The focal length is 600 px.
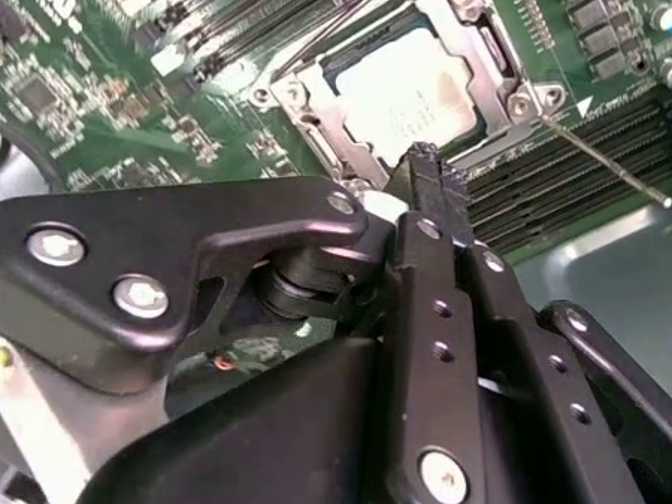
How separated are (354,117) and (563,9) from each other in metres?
0.082

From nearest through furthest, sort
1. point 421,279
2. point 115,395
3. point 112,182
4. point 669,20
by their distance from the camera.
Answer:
point 115,395 < point 421,279 < point 669,20 < point 112,182

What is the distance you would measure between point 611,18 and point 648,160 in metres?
0.059

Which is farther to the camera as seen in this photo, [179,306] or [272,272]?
[272,272]

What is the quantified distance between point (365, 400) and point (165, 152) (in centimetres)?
18.7

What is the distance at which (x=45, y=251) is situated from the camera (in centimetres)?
7.2

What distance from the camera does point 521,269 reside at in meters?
0.251

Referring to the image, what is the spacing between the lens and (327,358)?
0.082 m

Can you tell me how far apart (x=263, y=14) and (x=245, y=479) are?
0.586 feet

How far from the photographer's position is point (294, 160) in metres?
0.237

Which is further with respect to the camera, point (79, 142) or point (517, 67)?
point (79, 142)

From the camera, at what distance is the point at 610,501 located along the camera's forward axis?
2.67 inches

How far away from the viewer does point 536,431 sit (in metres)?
0.080

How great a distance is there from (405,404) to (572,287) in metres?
0.184

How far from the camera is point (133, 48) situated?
21.8 centimetres

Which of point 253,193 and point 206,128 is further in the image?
point 206,128

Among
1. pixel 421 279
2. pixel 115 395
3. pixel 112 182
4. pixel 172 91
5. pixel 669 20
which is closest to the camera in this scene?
pixel 115 395

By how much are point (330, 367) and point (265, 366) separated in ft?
0.740

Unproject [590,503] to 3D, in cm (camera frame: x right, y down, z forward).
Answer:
(2.9, 2.9, 6.7)

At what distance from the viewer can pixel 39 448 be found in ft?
0.234

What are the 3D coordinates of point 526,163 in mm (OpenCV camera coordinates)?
(75, -35, 226)

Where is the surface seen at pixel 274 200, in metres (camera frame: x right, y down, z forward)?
(-0.010, -0.009, 0.102)

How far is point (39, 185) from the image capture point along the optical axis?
0.887 ft
